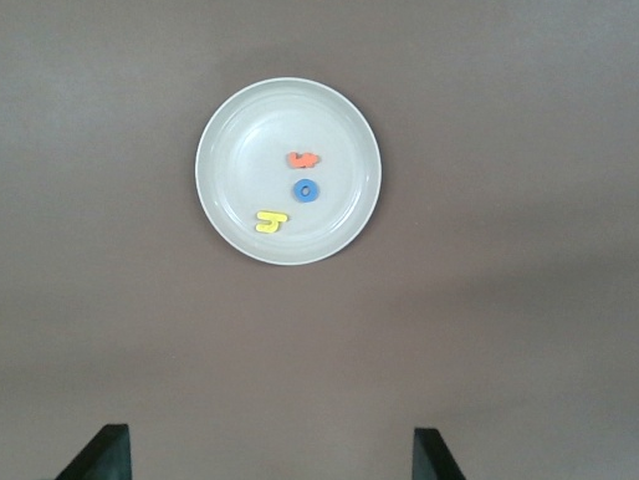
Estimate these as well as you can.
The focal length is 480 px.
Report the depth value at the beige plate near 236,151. 528 mm
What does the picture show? A pale round plate holding three small colourful pieces sits on a plain brownish-grey surface, with two dark gripper fingers at the bottom edge.
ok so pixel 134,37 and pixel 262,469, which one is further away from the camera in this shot pixel 262,469
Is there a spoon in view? No, there isn't.
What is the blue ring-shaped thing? It is a small blue piece shaped like a letter O or a zero.
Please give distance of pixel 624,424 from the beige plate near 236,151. 594 mm
